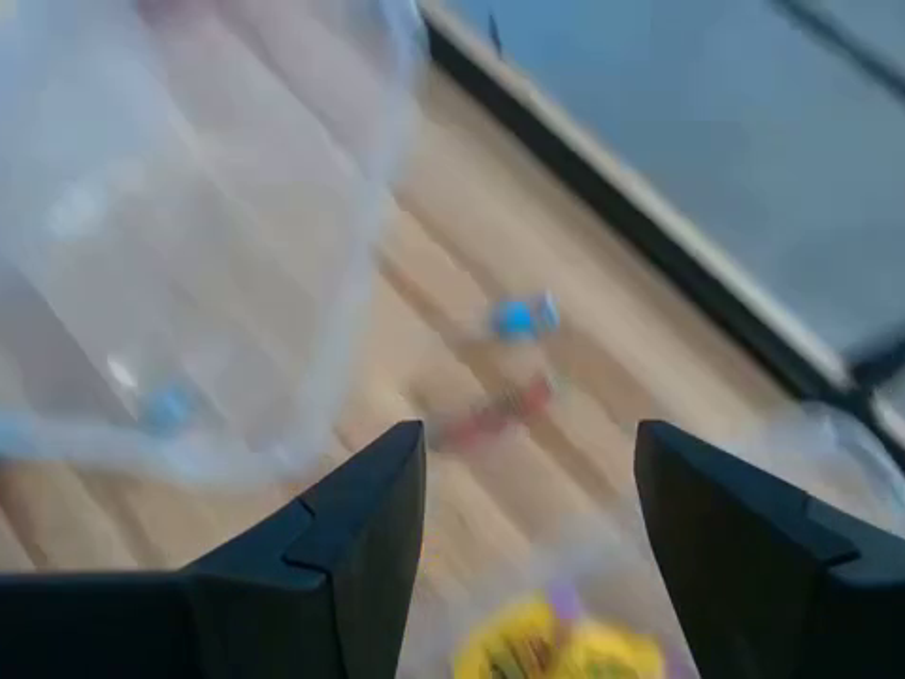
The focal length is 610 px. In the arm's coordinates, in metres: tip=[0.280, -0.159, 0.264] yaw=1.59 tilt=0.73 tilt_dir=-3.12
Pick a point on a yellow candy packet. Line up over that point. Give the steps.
Yellow candy packet: pixel (526, 644)
Spot straight below the gripper: (500, 538)
Offset right in the image ≈ 0.014 m
Offset up in the image ≈ -0.055 m
Image right, in the arm's axes = (cos(yaw), sin(yaw)) = (cos(1.59), sin(1.59)) = (-0.019, 1.000)
Image up, in the arm's axes = (-sin(yaw), cos(yaw)) = (-1.000, -0.019)
Move = offset right × image right + offset up × image up = 0.014 × (-0.019, 1.000) + (-0.055) × (-1.000, -0.019) = (0.055, 0.015) m
Target = tip + move = (0.280, -0.159) + (0.055, 0.015) = (0.335, -0.144) m
Length of the move = √(0.055² + 0.015²) = 0.057 m
Lined up before the move (within 0.02 m)? 0.057 ≥ 0.02, so no
